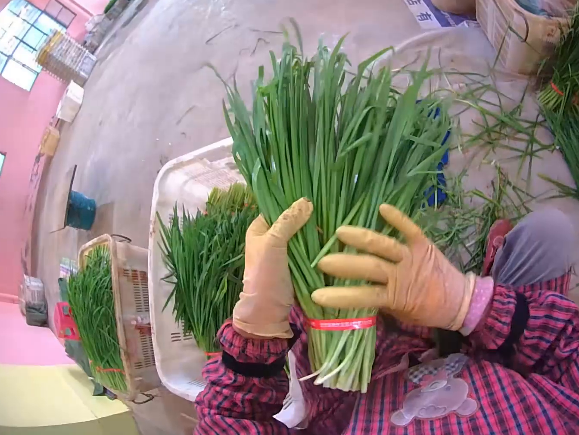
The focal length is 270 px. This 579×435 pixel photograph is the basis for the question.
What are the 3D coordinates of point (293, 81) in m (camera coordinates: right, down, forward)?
(0.002, -0.174, 0.310)

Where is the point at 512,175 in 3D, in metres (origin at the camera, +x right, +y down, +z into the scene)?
(0.677, -0.120, 0.593)

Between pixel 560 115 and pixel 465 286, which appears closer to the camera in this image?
pixel 465 286

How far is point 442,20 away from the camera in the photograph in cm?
79.7

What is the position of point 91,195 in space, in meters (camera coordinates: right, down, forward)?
(-1.745, -0.156, 1.839)

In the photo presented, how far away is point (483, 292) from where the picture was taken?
213mm

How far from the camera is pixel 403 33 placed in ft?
2.82

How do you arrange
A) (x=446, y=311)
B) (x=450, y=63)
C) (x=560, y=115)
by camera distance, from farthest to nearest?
(x=450, y=63), (x=560, y=115), (x=446, y=311)

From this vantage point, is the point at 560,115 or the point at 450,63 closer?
the point at 560,115

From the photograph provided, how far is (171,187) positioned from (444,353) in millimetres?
793

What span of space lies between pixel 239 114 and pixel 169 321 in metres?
0.66

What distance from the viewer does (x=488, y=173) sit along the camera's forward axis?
24.96 inches

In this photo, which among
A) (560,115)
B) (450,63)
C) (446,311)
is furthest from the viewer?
(450,63)

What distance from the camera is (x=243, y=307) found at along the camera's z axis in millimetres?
252

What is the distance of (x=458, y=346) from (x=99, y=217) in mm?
2141

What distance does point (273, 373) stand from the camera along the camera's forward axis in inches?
10.77

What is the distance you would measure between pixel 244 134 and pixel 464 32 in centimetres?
110.4

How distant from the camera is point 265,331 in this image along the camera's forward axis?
9.99 inches

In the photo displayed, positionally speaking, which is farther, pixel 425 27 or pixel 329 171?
pixel 425 27

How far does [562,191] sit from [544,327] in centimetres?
70.9

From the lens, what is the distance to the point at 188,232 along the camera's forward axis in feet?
2.35

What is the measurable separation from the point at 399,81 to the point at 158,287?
1076mm

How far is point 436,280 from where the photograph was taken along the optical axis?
0.23 m
